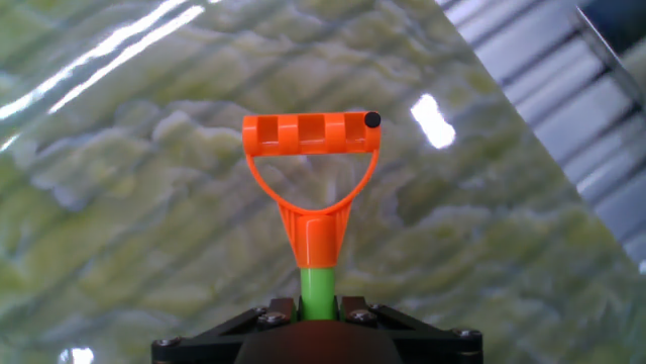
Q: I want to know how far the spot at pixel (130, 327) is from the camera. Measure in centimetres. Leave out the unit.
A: 33.7
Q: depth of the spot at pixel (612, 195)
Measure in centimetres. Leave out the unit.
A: 36.2
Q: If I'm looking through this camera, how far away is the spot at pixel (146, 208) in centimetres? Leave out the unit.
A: 34.5
